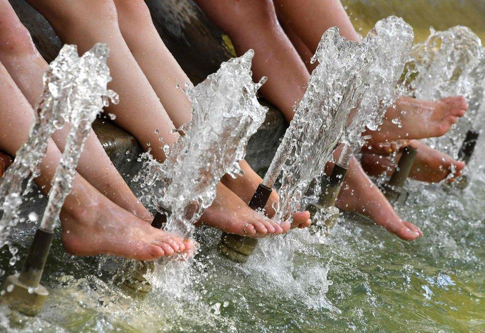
Let me know the depth of the metal fountain nozzle located at [243, 242].
Approx. 1.71 meters.
What distance is the spot at [38, 68] from the camera at?
Approx. 1.57 meters.
In three-dimensional space, how far apart are the metal fountain nozzle located at [243, 242] and the spot at [38, 68]?
Approx. 0.43 meters.
The spot at [374, 272] or the spot at [23, 226], farther from camera?
The spot at [374, 272].
Compute the norm of the vector from the spot at [71, 16] to the spot at [23, 226].
Approx. 0.33 meters.
